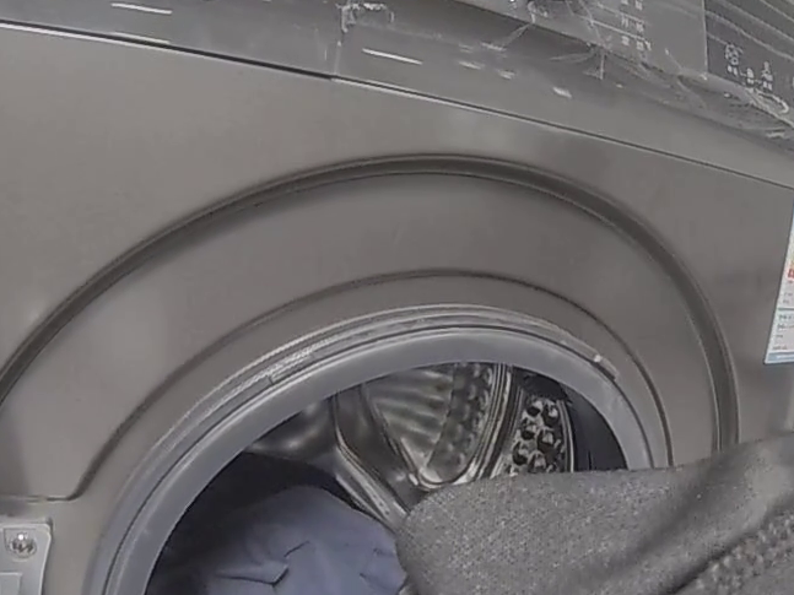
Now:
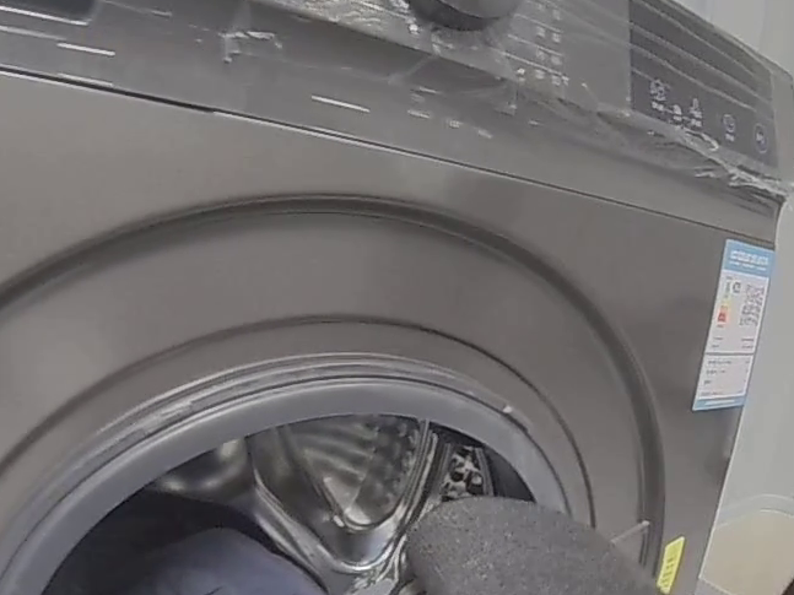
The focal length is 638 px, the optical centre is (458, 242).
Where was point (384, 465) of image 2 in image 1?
[455, 427]
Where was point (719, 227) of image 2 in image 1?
[789, 186]
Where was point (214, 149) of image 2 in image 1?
[333, 114]
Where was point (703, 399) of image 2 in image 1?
[774, 352]
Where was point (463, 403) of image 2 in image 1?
[557, 352]
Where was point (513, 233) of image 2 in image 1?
[602, 191]
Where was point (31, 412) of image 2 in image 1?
[161, 366]
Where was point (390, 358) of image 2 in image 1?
[490, 310]
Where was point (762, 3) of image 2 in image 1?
out of view
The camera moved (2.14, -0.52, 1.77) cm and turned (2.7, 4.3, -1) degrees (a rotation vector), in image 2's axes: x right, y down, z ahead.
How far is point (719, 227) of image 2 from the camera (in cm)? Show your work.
Same point in image 1: (789, 186)
Lens distortion: too large to triangulate
Depth ≈ 37.2 cm
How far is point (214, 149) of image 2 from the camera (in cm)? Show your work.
Same point in image 1: (333, 114)
Lens distortion: too large to triangulate
Depth ≈ 21.1 cm
